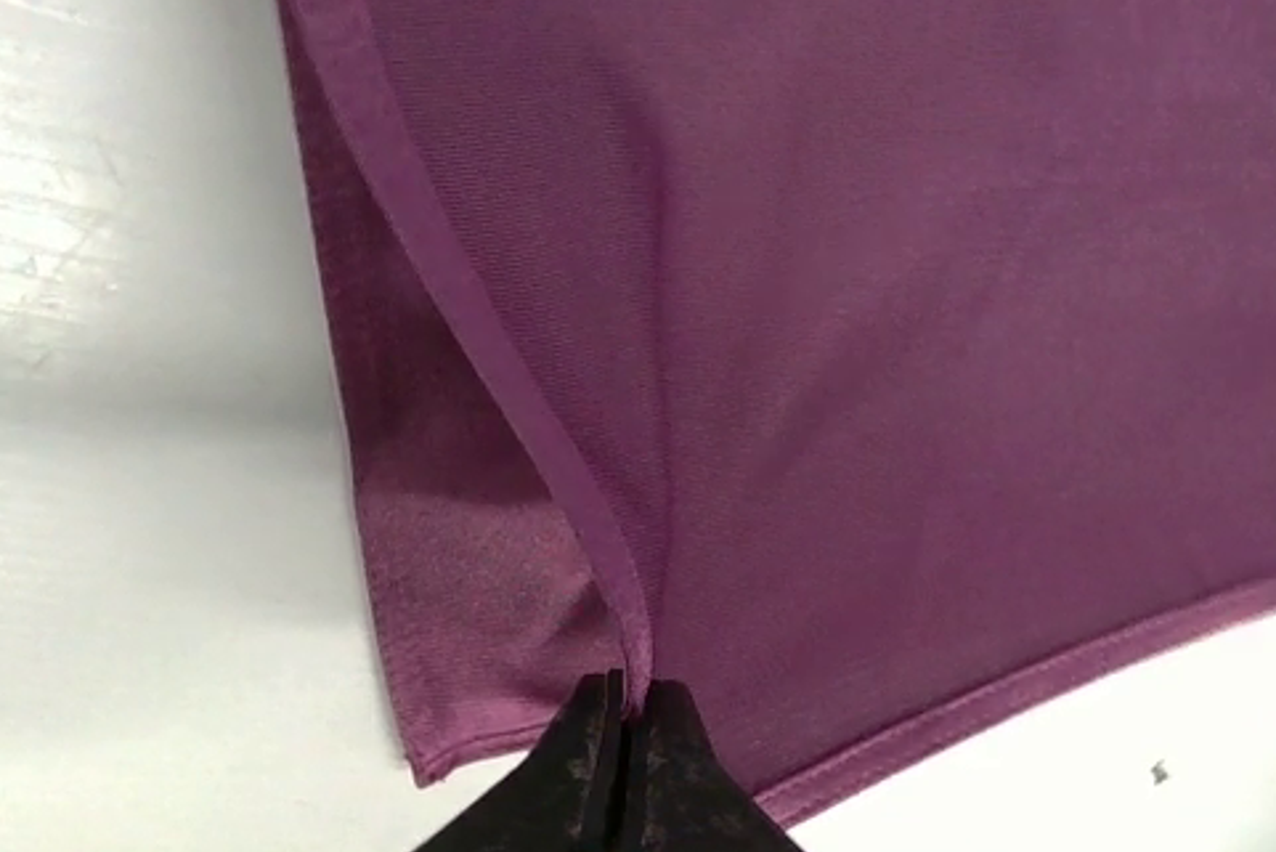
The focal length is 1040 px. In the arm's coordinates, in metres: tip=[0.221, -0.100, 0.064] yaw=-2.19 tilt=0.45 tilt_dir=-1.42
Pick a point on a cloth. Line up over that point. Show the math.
Cloth: at (943, 322)
Where the gripper would land: (556, 532)
Error right in the picture ≈ 0.077 m
Error up in the picture ≈ 0.029 m
Picture right, in the arm's axes = (cos(yaw), sin(yaw)) = (cos(-2.19), sin(-2.19)) = (-0.580, -0.814)
Picture up, in the arm's axes = (-sin(yaw), cos(yaw)) = (0.814, -0.580)
Move = error right × picture right + error up × picture up = 0.077 × (-0.580, -0.814) + 0.029 × (0.814, -0.580) = (-0.021, -0.079) m
New position = tip + move = (0.221, -0.100) + (-0.021, -0.079) = (0.200, -0.179) m
Distance to move = √((-0.021)² + (-0.079)²) = 0.082 m
Lined up before the move (within 0.02 m)? 0.082 ≥ 0.02, so no
